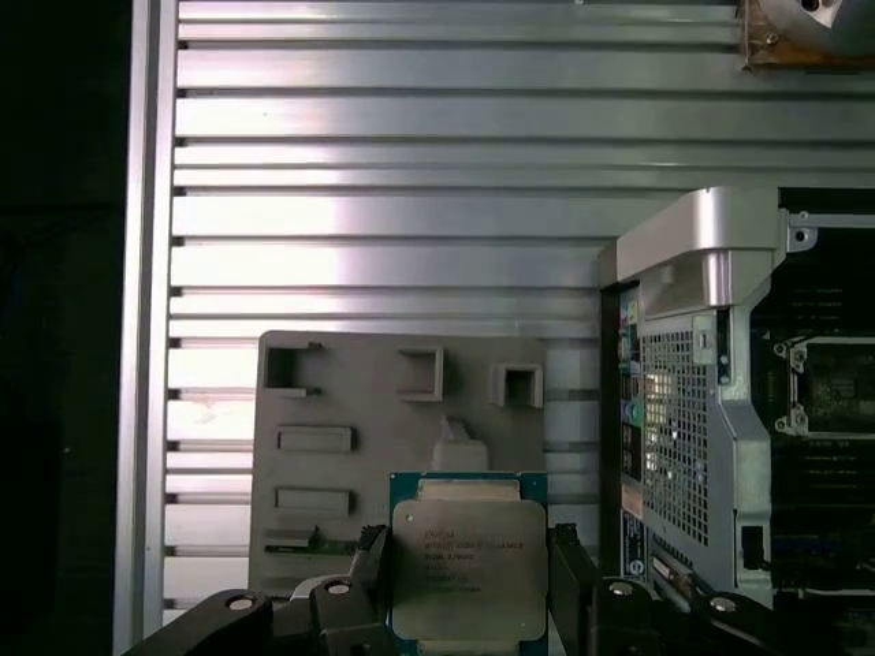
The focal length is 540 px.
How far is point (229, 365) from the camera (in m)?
0.418
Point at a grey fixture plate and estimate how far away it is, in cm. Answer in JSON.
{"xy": [342, 409], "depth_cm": 40.9}
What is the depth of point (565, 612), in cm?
12.7
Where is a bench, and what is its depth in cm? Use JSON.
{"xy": [410, 135], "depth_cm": 42.7}
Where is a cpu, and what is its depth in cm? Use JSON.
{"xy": [469, 547], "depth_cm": 14.9}
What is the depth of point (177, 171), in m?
0.426
